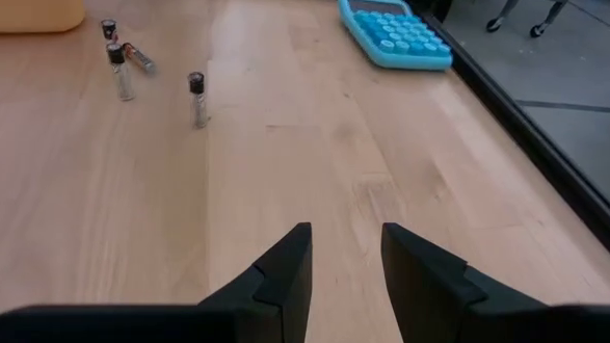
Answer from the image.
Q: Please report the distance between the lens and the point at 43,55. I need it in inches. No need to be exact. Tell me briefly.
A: The camera is separated from the point at 43,55 by 11in.
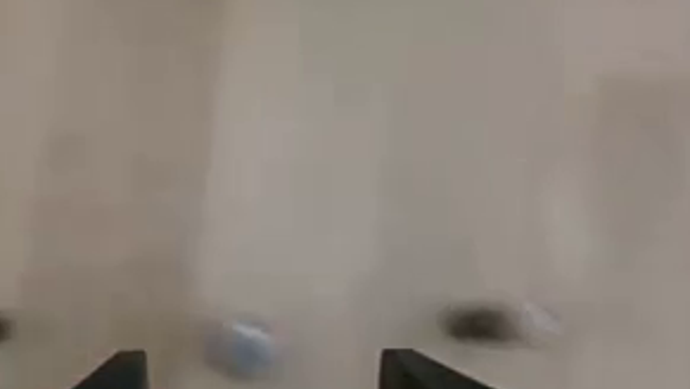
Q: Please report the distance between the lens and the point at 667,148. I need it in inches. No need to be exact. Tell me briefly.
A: The camera is separated from the point at 667,148 by 9in.
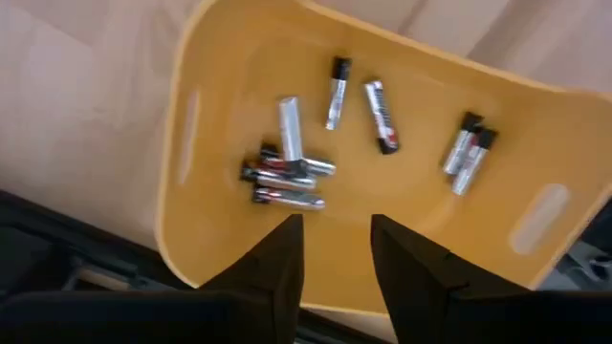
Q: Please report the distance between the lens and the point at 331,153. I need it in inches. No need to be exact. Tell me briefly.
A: The camera is separated from the point at 331,153 by 8in.
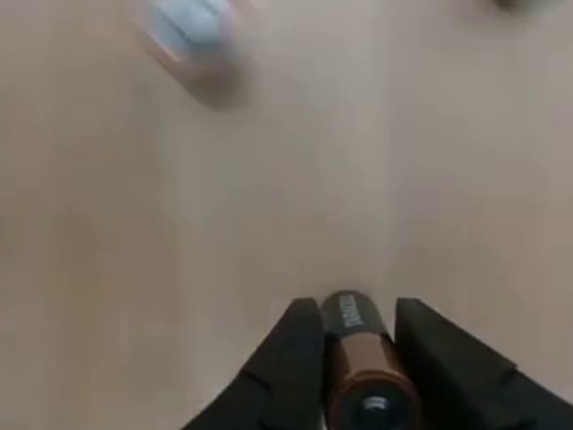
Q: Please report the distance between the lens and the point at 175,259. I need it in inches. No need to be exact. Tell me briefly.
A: The camera is separated from the point at 175,259 by 5in.
